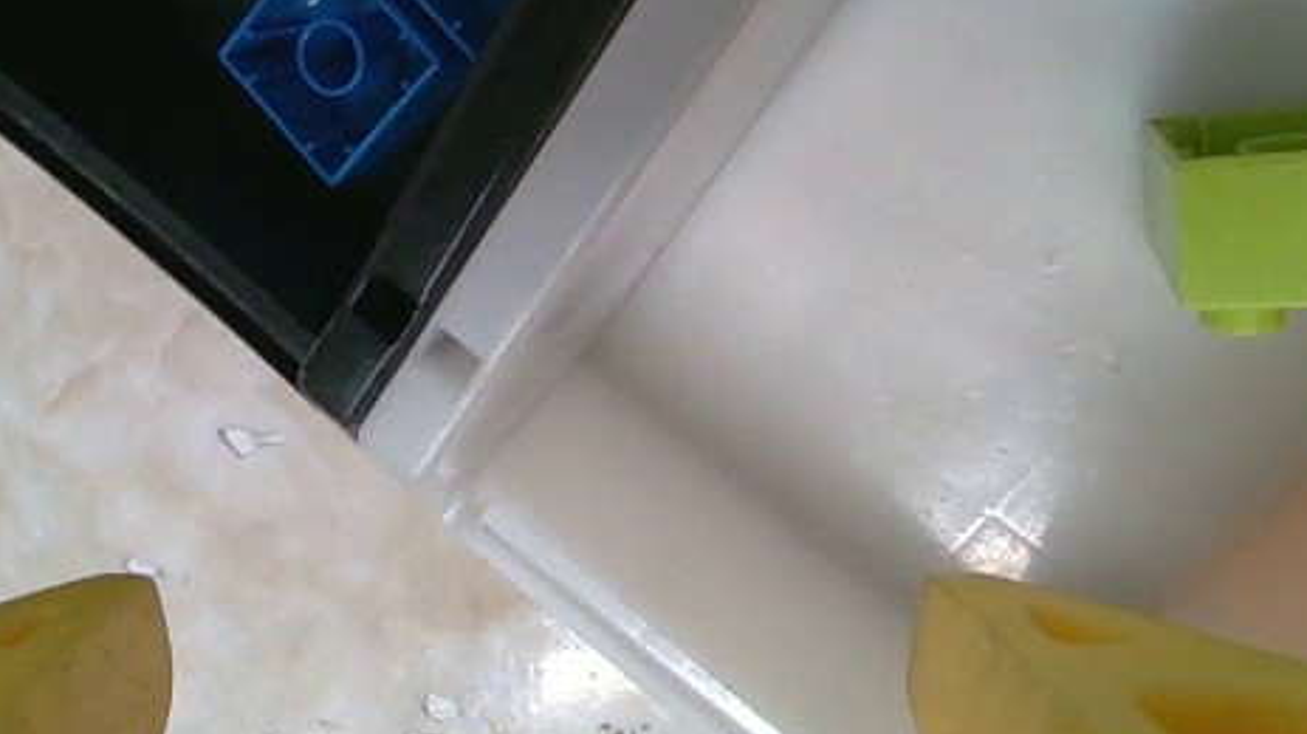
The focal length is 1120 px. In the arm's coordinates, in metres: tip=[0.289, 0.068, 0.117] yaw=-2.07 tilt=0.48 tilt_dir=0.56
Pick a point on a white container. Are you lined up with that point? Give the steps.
White container: at (811, 331)
Spot straight below the gripper: (792, 292)
Offset right in the picture ≈ 0.004 m
Offset up in the picture ≈ -0.007 m
Picture right, in the arm's axes = (cos(yaw), sin(yaw)) = (cos(-2.07), sin(-2.07)) = (-0.479, -0.878)
Picture up, in the arm's axes = (-sin(yaw), cos(yaw)) = (0.878, -0.479)
Move = offset right * picture right + offset up * picture up = 0.004 * (-0.479, -0.878) + (-0.007) * (0.878, -0.479) = (-0.008, 0.000) m
Target = tip + move = (0.289, 0.068) + (-0.008, 0.000) = (0.281, 0.068) m
Distance to move = sqrt((-0.008)^2 + 0.000^2) = 0.008 m
Lined up (within 0.02 m)? 0.008 < 0.02, so yes
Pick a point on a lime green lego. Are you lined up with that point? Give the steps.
Lime green lego: at (1288, 210)
Spot straight below the gripper: (792, 292)
Offset right in the picture ≈ 0.064 m
Offset up in the picture ≈ 0.026 m
Picture right, in the arm's axes = (cos(yaw), sin(yaw)) = (cos(-2.07), sin(-2.07)) = (-0.479, -0.878)
Picture up, in the arm's axes = (-sin(yaw), cos(yaw)) = (0.878, -0.479)
Move = offset right * picture right + offset up * picture up = 0.064 * (-0.479, -0.878) + 0.026 * (0.878, -0.479) = (-0.008, -0.069) m
Target = tip + move = (0.289, 0.068) + (-0.008, -0.069) = (0.281, -0.001) m
Distance to move = sqrt((-0.008)^2 + (-0.069)^2) = 0.069 m
Lined up (within 0.02 m)? 0.069 >= 0.02, so no
